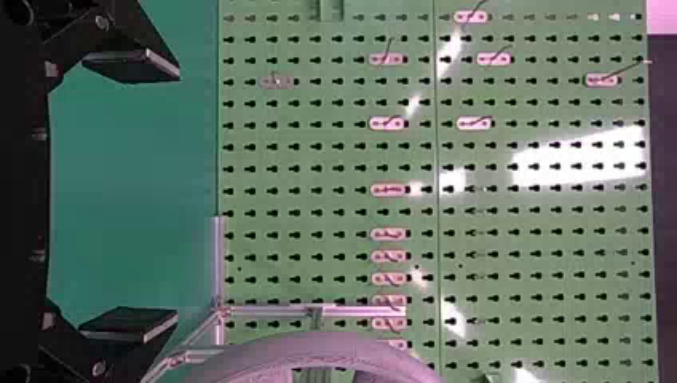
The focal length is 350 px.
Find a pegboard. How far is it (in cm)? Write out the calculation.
Pixel: (422, 122)
Edge pixels: (221, 191), (649, 191)
Span in pixels = 649 − 221 = 428 px
Actual span ≈ 98.5 cm
Distance = focal length × actual span / span in pixels = 350 × 98.5 / 428 = 80.5 cm
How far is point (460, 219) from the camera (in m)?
0.782
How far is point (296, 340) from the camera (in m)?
0.232
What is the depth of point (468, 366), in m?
0.778
